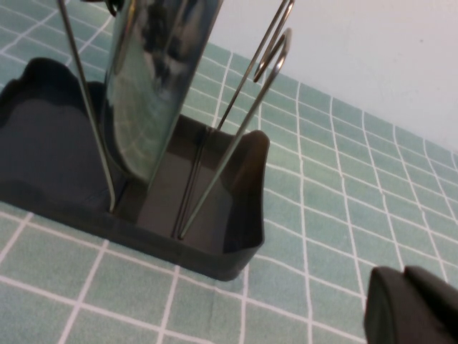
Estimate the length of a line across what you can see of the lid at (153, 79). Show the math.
True size: about 3.7 cm
Edge pixels: (109, 62), (187, 92)
Size in the image = sqrt((187 - 109)^2 + (92 - 62)^2) = 84 px
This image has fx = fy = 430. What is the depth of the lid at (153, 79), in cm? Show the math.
Depth = focal length * true size / size in the image = 430 * 3.7 / 84 = 18.9 cm
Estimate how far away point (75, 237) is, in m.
0.27
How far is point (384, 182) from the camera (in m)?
0.49
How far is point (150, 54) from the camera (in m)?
0.18
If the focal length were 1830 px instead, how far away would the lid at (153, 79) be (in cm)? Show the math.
Depth = focal length * true size / size in the image = 1830 * 3.7 / 84 = 80.6 cm
